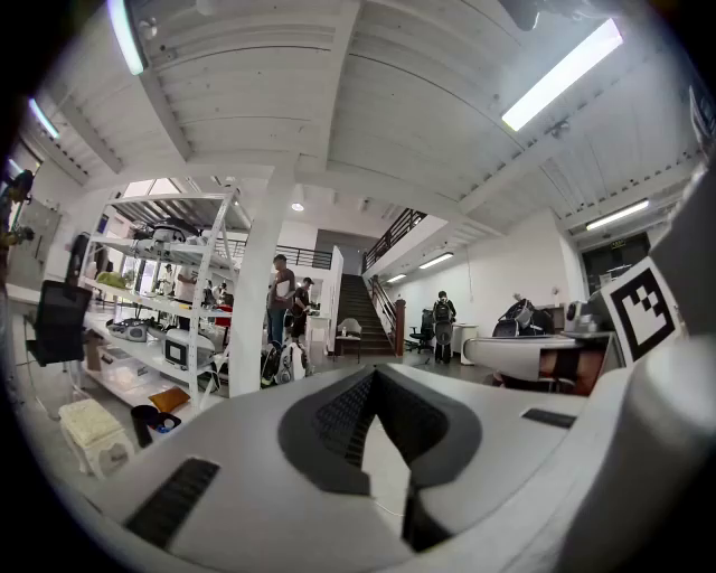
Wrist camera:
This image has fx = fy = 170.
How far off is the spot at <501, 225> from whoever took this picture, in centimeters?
Looks like 231.9 cm.
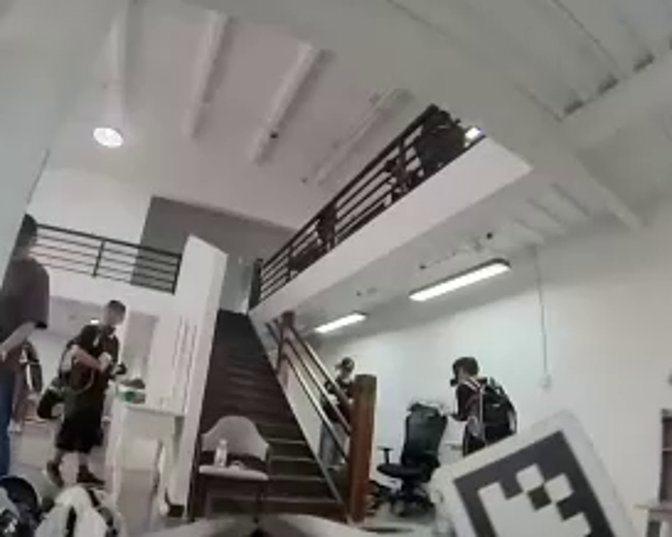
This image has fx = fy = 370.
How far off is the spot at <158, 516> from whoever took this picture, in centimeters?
Looks like 177.7 cm.
